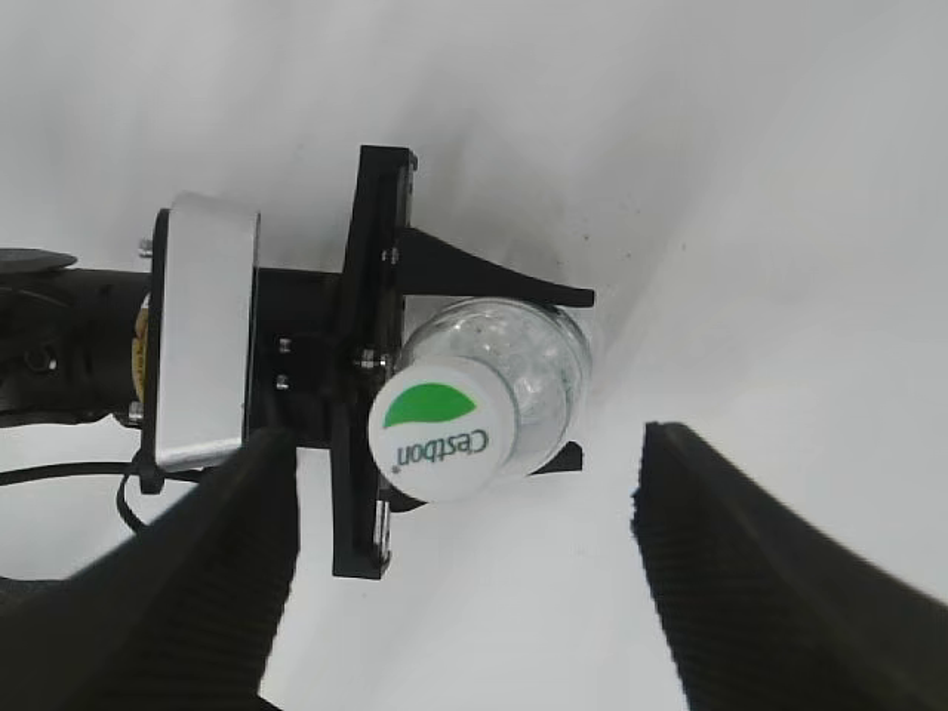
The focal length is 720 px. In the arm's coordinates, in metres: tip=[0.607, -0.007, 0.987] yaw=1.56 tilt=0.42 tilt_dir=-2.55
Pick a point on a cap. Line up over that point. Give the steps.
Cap: pixel (442, 430)
Where the gripper would land: (507, 434)
Offset right in the image: about -0.014 m
Offset up in the image: about 0.002 m
Image right, in the arm's axes = (cos(yaw), sin(yaw)) = (cos(1.56), sin(1.56)) = (0.011, 1.000)
Image up, in the arm's axes = (-sin(yaw), cos(yaw)) = (-1.000, 0.011)
Move = offset right * image right + offset up * image up = -0.014 * (0.011, 1.000) + 0.002 * (-1.000, 0.011) = (-0.002, -0.014) m
New position = tip + move = (0.607, -0.007) + (-0.002, -0.014) = (0.605, -0.021) m
Distance to move = sqrt((-0.002)^2 + (-0.014)^2) = 0.014 m
Lined up before moving (within 0.02 m)? 0.014 < 0.02, so yes
